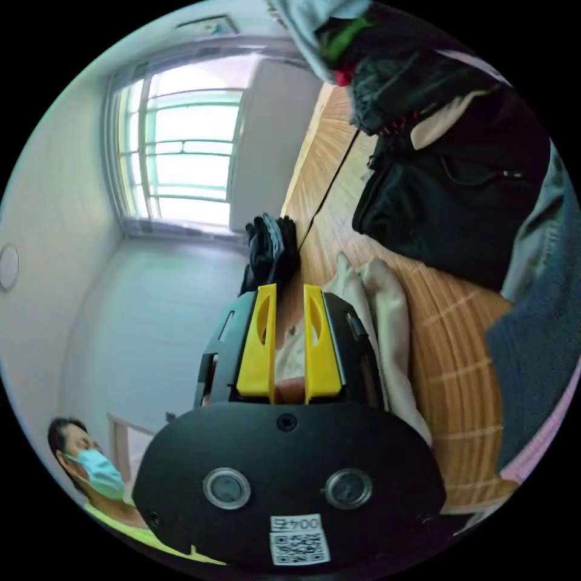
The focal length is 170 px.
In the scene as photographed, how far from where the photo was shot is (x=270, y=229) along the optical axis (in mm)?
635

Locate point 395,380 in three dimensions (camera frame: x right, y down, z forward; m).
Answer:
(0.096, 0.077, 0.127)

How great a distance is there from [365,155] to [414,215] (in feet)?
0.69

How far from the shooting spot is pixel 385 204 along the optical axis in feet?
0.58

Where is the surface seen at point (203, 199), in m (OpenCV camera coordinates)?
(-1.034, -1.154, 1.648)

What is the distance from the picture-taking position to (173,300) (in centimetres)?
154.4

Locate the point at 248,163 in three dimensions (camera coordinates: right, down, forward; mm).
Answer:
(-409, -1276, 1293)

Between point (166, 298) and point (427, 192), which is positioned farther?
point (166, 298)

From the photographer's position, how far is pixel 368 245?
0.24m

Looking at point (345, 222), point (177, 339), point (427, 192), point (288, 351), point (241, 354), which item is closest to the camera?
point (241, 354)

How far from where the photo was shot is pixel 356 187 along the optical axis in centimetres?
27.9

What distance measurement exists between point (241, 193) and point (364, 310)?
1.88 metres

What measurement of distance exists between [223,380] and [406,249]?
0.682 ft

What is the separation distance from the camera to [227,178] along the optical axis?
1432mm

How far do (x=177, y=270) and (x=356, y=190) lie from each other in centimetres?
206.4

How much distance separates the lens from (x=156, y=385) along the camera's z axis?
1091 millimetres

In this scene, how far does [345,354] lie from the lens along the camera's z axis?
7.2 centimetres

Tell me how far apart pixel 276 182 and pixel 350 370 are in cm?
184.2

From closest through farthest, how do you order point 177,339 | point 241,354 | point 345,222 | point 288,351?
point 241,354 → point 345,222 → point 288,351 → point 177,339

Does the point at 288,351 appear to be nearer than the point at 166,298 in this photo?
Yes

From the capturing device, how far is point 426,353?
129mm

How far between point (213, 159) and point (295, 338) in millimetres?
1896

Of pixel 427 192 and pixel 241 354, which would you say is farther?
pixel 427 192
